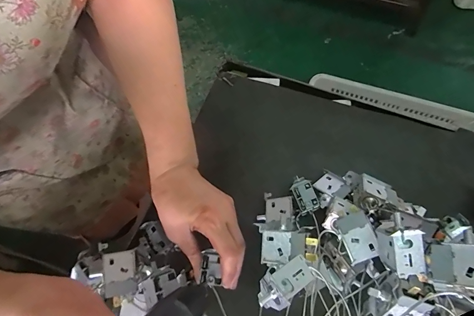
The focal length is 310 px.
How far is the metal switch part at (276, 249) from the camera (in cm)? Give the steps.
Endpoints: (276, 231), (276, 264)
Real size: about 3.2 cm
Size in pixels = 264 - 231 = 33 px
Depth = focal length * real size / size in pixels = 310 * 3.2 / 33 = 30.1 cm
